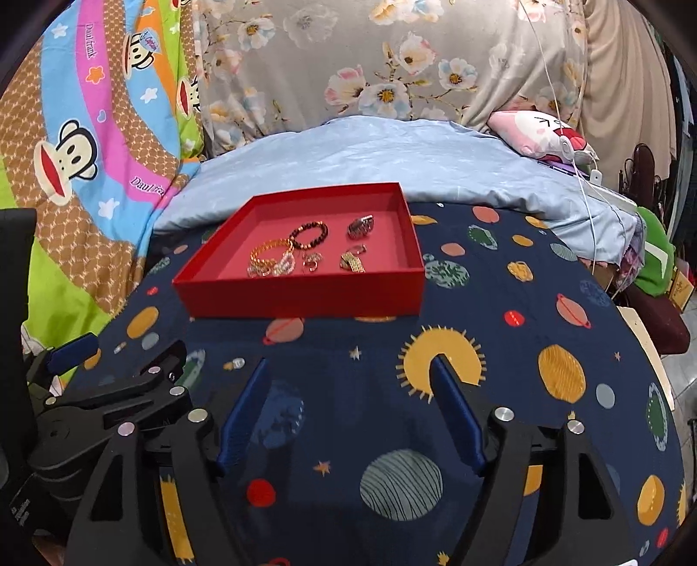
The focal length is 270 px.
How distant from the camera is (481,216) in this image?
38.4 cm

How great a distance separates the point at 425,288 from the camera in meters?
0.264

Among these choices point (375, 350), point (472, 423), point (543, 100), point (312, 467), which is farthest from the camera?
point (543, 100)

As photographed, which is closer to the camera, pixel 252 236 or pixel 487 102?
pixel 252 236

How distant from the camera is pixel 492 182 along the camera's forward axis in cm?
43.4

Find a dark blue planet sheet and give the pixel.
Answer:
(545, 327)

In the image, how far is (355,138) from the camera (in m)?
0.863

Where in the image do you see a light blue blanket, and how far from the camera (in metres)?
(370, 153), 0.651 metres

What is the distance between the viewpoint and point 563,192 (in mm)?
432

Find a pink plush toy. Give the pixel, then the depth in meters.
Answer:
(540, 131), 0.644 meters

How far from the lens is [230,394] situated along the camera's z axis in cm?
8.6

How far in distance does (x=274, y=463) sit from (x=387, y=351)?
0.122 metres

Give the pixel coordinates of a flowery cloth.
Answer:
(349,57)

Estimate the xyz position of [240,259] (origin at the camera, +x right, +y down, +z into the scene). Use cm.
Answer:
(-14.9, -4.5, 34.5)

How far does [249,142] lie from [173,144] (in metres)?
0.519

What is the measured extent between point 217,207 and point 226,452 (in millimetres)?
476

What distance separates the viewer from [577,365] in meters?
0.167

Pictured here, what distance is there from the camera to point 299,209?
0.422 meters

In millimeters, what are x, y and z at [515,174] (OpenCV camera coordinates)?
(392, -282, 510)

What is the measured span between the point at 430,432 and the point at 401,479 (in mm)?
37

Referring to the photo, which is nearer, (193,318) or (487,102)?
(193,318)
